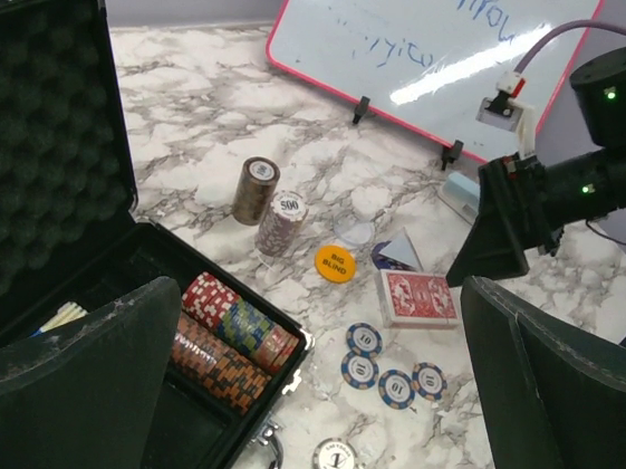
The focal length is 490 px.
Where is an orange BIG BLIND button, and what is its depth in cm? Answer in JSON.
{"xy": [336, 266], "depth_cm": 54.9}
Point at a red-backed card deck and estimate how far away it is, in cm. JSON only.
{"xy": [419, 305], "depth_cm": 54.2}
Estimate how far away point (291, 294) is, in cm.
51.0
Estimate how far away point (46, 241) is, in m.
0.386
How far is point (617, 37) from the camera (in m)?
0.741
